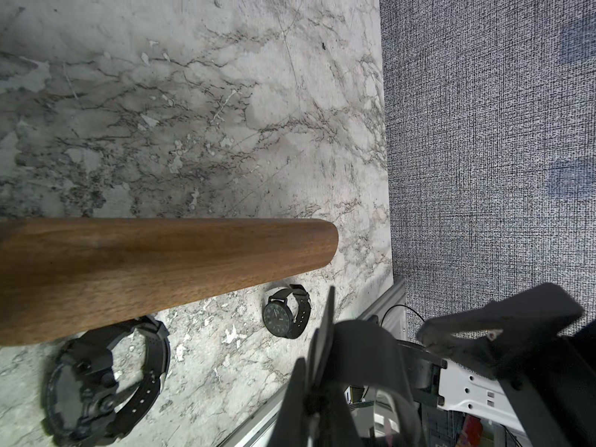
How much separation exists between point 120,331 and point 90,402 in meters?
0.04

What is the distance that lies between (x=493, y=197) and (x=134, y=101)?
662 millimetres

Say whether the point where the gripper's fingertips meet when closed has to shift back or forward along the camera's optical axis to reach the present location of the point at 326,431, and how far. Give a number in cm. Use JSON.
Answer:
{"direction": "back", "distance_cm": 3.4}

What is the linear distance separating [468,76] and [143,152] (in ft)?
2.14

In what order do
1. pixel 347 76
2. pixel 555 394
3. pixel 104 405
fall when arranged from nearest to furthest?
pixel 555 394 < pixel 104 405 < pixel 347 76

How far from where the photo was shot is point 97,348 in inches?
6.14

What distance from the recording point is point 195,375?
23.7 cm

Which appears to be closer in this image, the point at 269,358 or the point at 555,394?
the point at 555,394

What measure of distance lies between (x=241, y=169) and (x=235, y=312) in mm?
146

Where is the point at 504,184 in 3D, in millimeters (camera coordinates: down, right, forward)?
(-79, 452, 528)

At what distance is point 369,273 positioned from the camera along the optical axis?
1.730 feet

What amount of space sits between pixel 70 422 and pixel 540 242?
740mm

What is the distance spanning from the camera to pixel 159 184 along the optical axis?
215 millimetres

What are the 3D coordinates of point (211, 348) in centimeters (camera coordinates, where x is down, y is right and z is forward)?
(11.6, -8.6, 24.9)

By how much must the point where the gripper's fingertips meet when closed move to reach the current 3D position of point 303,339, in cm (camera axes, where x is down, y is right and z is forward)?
(10.5, 0.5, 26.4)

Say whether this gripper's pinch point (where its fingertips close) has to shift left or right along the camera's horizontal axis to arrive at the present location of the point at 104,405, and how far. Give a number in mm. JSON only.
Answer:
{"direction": "left", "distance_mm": 115}

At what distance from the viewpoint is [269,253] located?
19.9 cm

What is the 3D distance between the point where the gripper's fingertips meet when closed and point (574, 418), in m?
0.13

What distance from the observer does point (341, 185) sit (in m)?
0.44

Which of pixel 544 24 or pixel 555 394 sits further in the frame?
pixel 544 24

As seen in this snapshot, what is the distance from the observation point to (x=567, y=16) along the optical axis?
0.44m

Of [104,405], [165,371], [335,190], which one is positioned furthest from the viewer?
[335,190]

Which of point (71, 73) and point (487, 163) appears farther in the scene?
point (487, 163)

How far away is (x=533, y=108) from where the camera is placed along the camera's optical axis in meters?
0.48

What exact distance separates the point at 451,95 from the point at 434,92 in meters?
0.04

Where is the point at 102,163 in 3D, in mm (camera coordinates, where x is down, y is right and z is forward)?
(-40, -140, 187)

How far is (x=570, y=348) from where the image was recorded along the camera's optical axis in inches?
4.92
